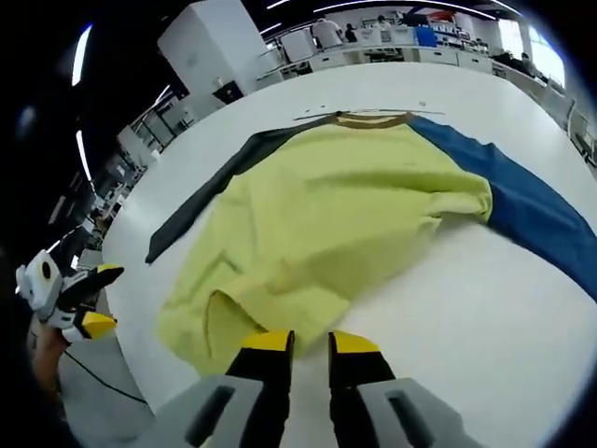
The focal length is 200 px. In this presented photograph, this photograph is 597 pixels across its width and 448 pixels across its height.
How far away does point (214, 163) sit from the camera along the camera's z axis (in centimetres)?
38.5

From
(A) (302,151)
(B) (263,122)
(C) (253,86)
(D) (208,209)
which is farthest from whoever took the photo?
(C) (253,86)

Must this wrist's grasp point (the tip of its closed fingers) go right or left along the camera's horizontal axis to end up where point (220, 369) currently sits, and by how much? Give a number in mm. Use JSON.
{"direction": "left", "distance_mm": 87}

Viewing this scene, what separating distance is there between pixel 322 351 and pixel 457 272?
0.372 ft

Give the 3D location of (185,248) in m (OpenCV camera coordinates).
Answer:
(-0.183, 0.013, 0.251)

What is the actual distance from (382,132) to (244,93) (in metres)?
2.61

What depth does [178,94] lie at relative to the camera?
199.0cm

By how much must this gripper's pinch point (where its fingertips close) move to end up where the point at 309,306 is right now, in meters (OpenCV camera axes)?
(-0.010, -0.008, 0.005)

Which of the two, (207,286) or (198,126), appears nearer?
(207,286)

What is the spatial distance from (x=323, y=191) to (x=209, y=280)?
0.15m

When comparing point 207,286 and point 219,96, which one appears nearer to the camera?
point 207,286

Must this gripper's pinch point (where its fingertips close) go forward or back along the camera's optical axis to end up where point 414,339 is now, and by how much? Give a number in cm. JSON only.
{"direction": "back", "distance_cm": 2.5}

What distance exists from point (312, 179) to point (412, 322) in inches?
6.65

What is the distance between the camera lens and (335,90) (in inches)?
15.72

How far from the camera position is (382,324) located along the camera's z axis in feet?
0.38

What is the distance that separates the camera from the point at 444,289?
11.1 cm

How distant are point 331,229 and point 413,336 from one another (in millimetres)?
107

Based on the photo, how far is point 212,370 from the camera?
0.13 metres

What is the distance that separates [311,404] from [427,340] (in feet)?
0.30

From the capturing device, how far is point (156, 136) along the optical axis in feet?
13.59

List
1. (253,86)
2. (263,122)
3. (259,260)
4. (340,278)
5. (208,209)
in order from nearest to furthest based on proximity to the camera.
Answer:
(340,278) → (259,260) → (208,209) → (263,122) → (253,86)

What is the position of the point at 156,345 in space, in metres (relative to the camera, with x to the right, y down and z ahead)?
(-0.204, 0.143, 0.176)

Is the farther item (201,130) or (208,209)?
(201,130)

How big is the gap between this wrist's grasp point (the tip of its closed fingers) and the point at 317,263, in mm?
41

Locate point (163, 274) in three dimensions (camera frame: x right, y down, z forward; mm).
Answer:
(-225, 55, 244)

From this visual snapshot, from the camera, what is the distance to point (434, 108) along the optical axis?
227mm

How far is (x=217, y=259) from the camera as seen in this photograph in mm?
202
